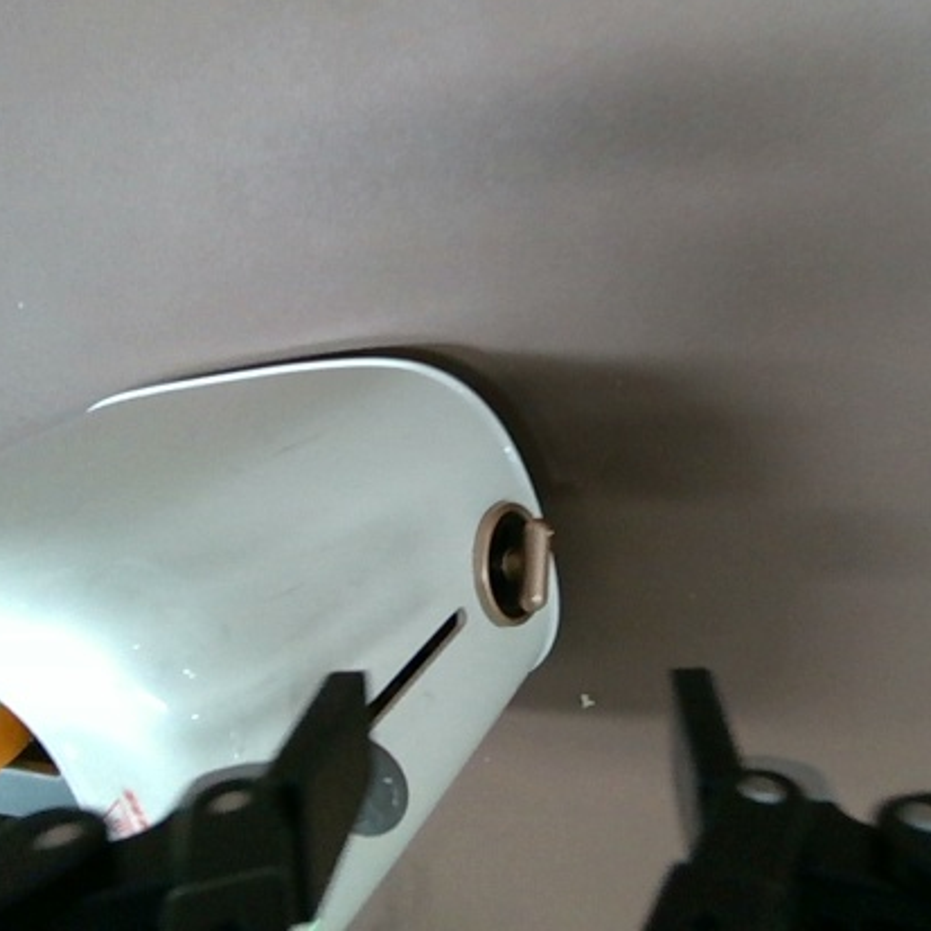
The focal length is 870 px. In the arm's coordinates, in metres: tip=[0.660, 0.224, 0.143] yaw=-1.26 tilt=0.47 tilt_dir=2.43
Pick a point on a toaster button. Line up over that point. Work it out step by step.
Toaster button: at (521, 564)
Going straight down, the gripper lands at: (731, 402)
Error right in the image ≈ -0.056 m
Error up in the image ≈ -0.048 m
Image right, in the arm's axes = (cos(yaw), sin(yaw)) = (cos(-1.26), sin(-1.26)) = (0.306, -0.952)
Image up, in the arm's axes = (-sin(yaw), cos(yaw)) = (0.952, 0.306)
Move = error right × image right + error up × image up = -0.056 × (0.306, -0.952) + (-0.048) × (0.952, 0.306) = (-0.063, 0.039) m
Goal = tip + move = (0.660, 0.224) + (-0.063, 0.039) = (0.597, 0.263) m
Distance to move = √((-0.063)² + 0.039²) = 0.074 m
Lined up before moving (within 0.02 m)? 0.074 ≥ 0.02, so no
